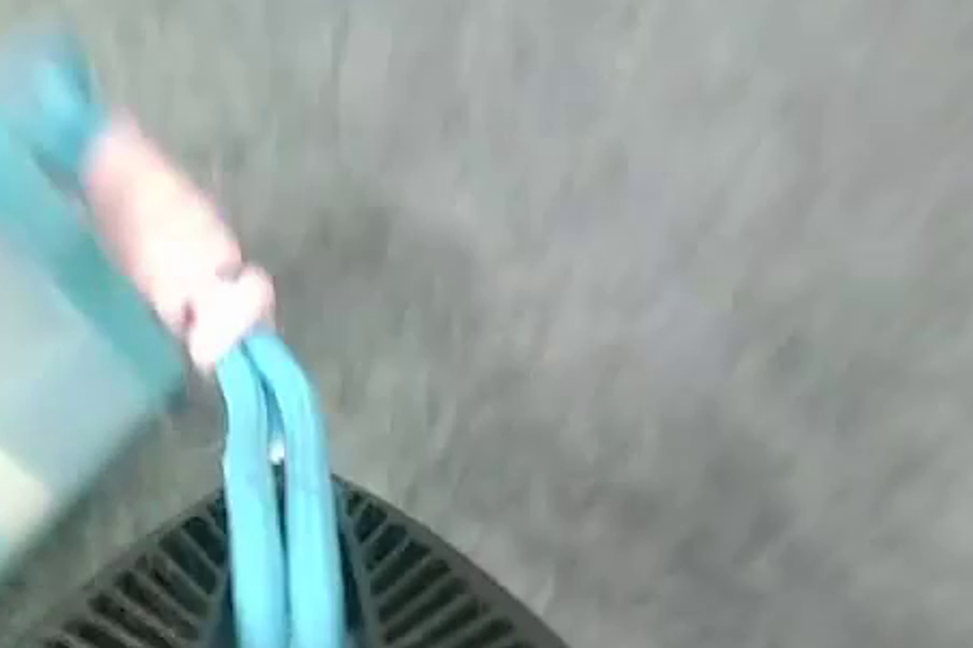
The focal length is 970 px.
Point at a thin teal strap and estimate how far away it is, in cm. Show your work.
Location: (268, 410)
Opposite edges: (233, 602), (342, 590)
Size in the image = √((342 − 233)² + (602 − 590)²) = 110 px
Real size ≈ 1.3 cm
Distance from the camera = focal length × real size ÷ size in the image = 970 × 1.3 ÷ 110 = 11.5 cm
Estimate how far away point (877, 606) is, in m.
0.227
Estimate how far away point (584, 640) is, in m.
0.220
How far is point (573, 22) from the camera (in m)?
0.261
